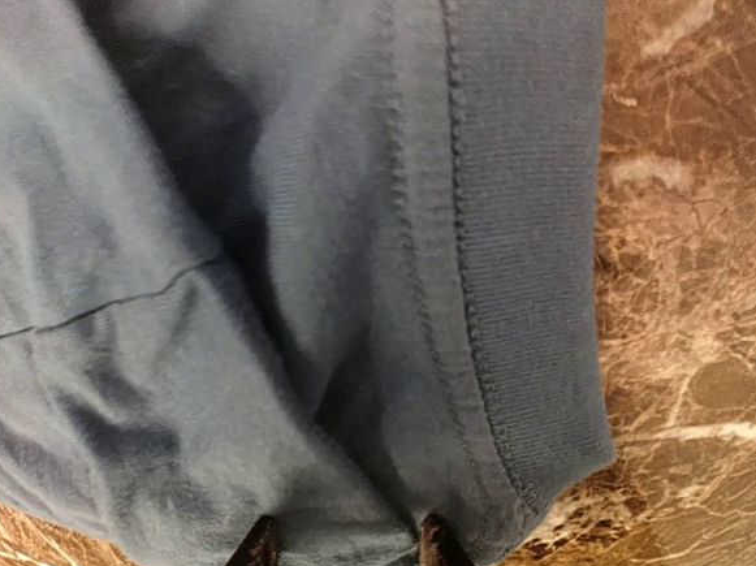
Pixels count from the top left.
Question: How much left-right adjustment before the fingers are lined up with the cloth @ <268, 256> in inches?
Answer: left by 0.5 inches

